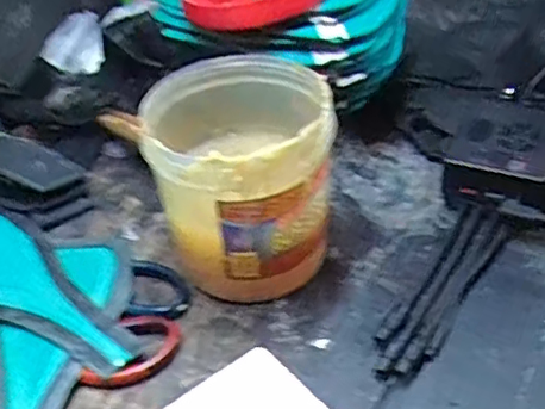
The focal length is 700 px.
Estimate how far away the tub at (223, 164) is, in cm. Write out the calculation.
Edge pixels: (236, 55), (236, 303)
Real size ≈ 16.9 cm
Apparent size = 303 - 55 = 248 px
Depth = focal length × real size / apparent size = 700 × 16.9 / 248 = 47.7 cm
